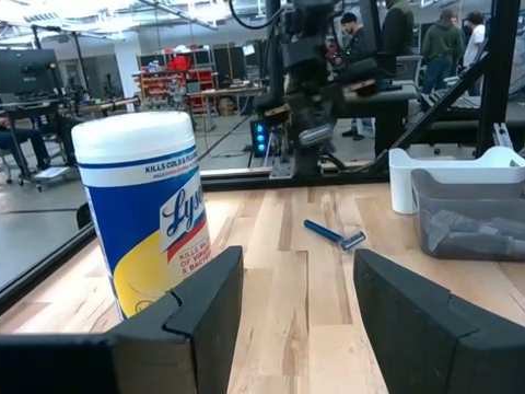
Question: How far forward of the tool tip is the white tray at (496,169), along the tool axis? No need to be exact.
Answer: 30cm

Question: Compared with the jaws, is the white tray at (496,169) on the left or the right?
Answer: right

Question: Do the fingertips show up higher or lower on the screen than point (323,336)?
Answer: higher

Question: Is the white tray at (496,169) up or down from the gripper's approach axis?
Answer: down

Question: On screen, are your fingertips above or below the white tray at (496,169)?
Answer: below

